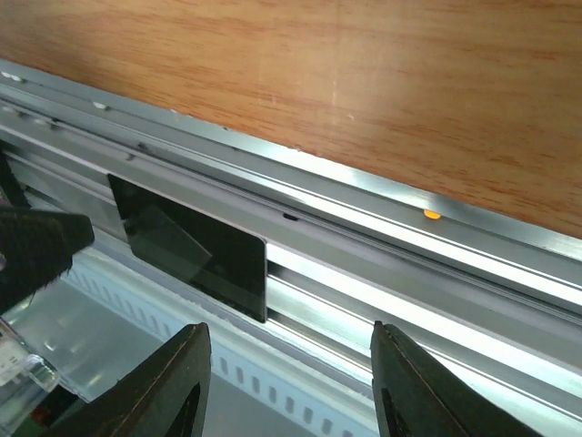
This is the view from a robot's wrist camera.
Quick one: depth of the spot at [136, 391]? 6.1 centimetres
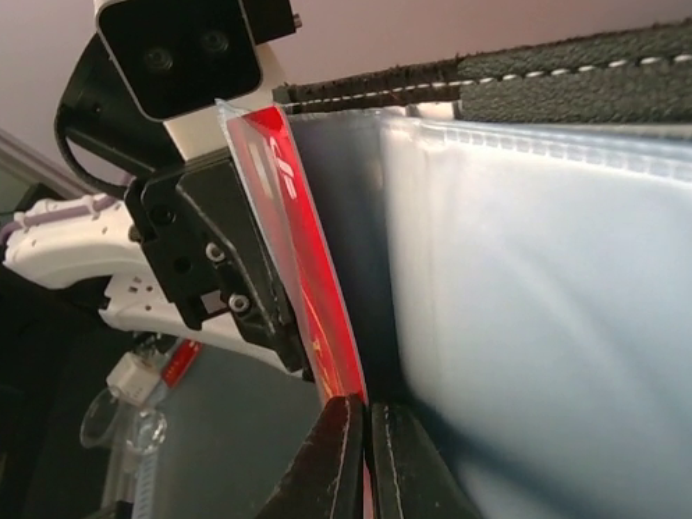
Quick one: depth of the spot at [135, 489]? 83.2 centimetres
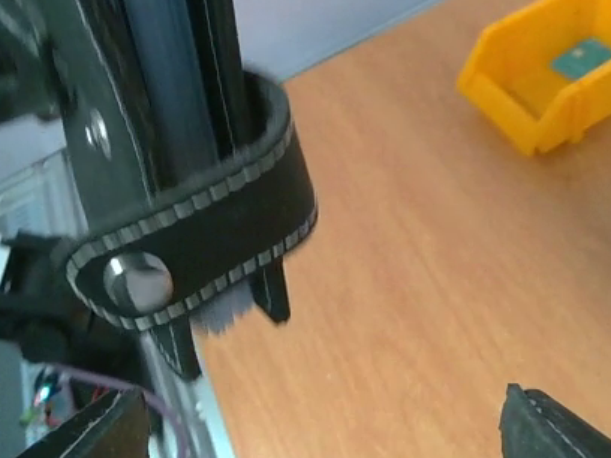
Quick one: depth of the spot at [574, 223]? 50.6 centimetres
